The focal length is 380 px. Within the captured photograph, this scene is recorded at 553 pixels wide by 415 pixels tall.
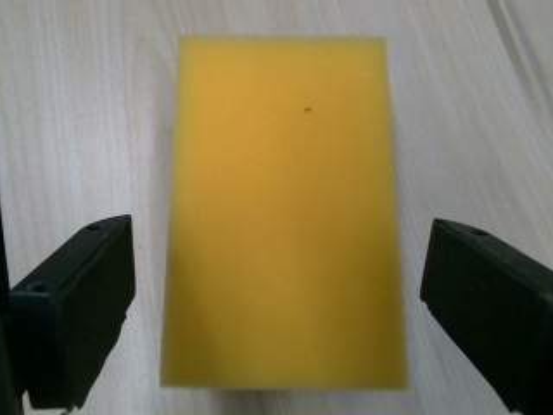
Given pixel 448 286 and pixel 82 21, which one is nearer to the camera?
pixel 448 286

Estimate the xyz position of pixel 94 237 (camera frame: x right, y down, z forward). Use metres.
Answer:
(-0.040, 0.007, 0.079)

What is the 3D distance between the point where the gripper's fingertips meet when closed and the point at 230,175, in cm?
2.0

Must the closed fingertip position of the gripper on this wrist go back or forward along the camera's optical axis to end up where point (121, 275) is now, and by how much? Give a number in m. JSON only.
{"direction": "back", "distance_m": 0.028}

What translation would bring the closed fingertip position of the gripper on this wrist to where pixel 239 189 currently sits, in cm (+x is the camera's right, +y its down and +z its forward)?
(-0.9, -1.2, 0.0)

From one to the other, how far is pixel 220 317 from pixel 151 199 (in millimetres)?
61

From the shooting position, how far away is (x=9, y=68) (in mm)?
149

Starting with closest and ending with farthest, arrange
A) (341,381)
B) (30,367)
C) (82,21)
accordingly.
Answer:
(30,367) < (341,381) < (82,21)

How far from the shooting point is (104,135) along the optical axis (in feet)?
0.48

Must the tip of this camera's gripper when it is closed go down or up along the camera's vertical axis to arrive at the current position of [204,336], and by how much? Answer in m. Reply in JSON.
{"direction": "down", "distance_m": 0.030}

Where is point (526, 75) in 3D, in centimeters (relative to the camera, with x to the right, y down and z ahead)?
(10.4, -5.6, 16.7)

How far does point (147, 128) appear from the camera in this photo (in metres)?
0.15

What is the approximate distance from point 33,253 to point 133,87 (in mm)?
78

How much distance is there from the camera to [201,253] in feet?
0.36

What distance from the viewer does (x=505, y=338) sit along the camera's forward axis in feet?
0.22

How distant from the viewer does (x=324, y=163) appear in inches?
4.59

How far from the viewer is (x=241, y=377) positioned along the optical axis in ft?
0.34

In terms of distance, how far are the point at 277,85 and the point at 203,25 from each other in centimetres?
6.5

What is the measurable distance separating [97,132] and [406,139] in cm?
12.6

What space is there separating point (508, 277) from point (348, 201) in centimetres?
5.3

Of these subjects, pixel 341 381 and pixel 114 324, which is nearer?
pixel 114 324

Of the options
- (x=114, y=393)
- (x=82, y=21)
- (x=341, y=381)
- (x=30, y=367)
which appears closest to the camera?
(x=30, y=367)

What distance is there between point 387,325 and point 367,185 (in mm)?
41

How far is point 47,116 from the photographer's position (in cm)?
14.7

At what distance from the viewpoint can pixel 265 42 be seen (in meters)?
0.12

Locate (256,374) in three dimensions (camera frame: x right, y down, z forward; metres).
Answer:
(-0.006, 0.046, 0.104)
